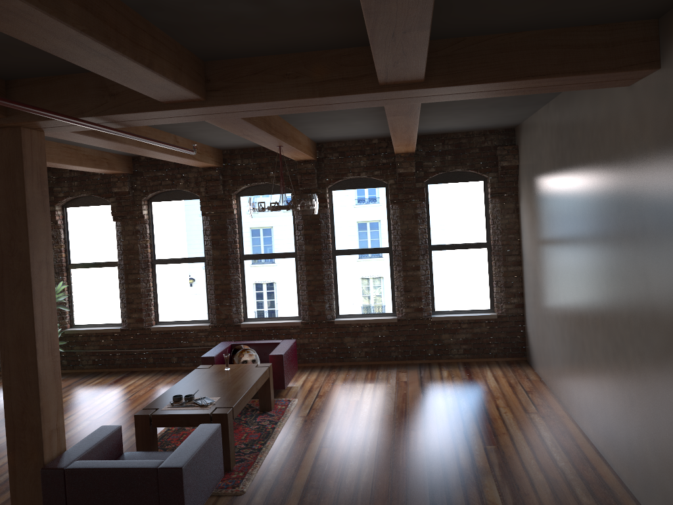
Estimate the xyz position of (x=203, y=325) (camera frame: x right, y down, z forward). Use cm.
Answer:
(-208, 156, 912)

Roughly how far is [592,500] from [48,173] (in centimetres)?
868

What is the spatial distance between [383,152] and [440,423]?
4.05 meters

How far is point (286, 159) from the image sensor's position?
8849mm

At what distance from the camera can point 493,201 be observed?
28.1 ft

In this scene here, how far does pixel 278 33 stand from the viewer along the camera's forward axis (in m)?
3.46

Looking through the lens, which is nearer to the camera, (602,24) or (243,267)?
(602,24)

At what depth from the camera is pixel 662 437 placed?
12.8 feet

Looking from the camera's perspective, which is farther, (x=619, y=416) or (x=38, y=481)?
(x=619, y=416)

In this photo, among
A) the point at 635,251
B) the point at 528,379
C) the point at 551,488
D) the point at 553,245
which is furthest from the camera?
the point at 528,379

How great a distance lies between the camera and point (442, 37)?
147 inches

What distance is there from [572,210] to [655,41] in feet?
7.82

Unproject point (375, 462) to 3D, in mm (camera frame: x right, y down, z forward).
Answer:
(360, 2179, 5355)

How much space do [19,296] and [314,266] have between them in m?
5.01

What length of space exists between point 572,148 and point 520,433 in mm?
2869

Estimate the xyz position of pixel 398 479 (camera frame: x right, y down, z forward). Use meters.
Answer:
(0.53, 2.18, 4.99)

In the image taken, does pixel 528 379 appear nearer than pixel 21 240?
No

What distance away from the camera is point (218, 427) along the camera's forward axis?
4850 mm

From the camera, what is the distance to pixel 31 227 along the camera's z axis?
4.32m

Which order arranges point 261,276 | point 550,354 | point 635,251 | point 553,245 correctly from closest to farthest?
point 635,251 → point 553,245 → point 550,354 → point 261,276

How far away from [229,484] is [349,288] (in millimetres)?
4300

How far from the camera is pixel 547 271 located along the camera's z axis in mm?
6945

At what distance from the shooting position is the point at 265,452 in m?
5.68
